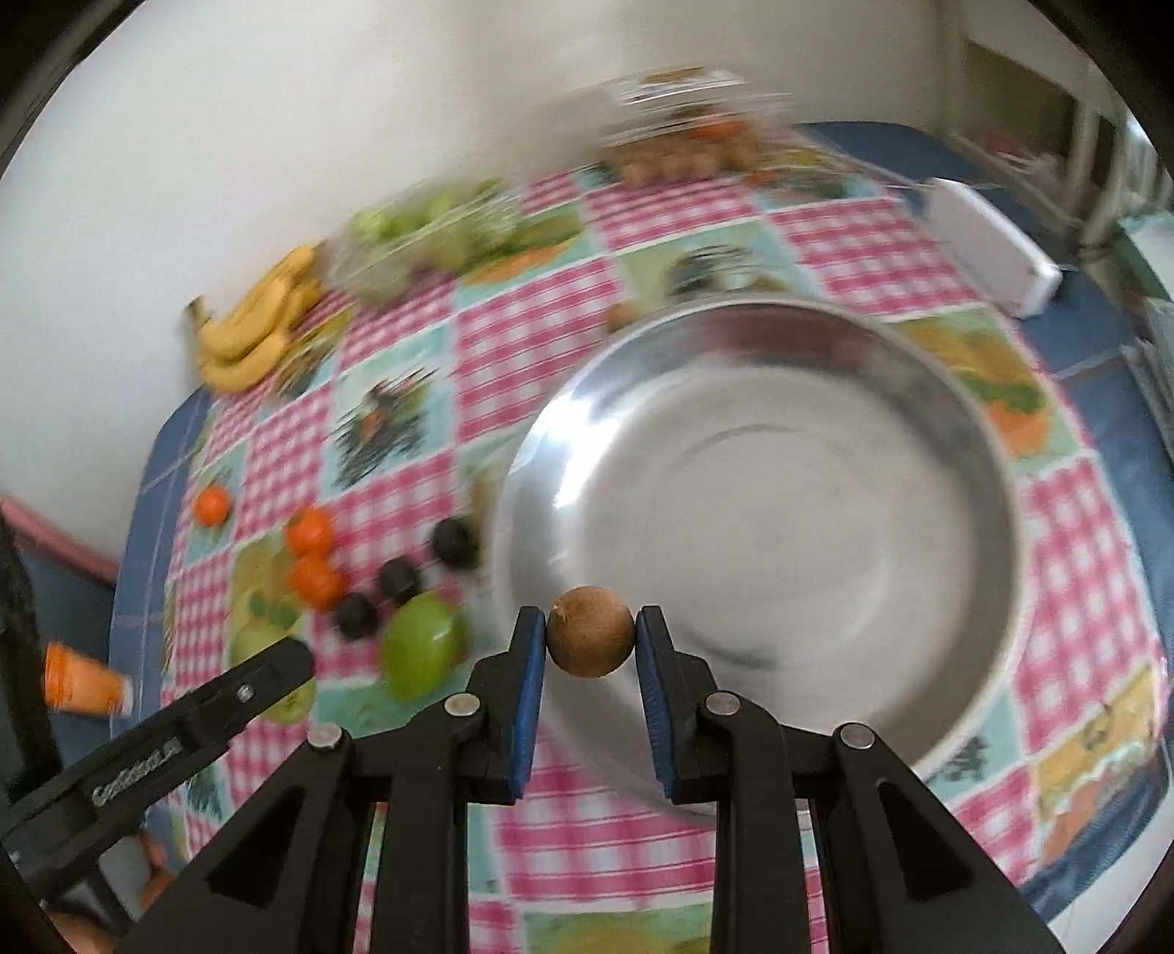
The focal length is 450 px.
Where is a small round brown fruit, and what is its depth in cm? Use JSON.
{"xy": [591, 641], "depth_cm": 11.2}
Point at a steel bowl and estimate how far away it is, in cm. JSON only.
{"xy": [776, 381], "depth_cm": 21.3}
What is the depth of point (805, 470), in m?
0.194
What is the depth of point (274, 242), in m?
0.370
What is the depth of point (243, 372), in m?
0.390
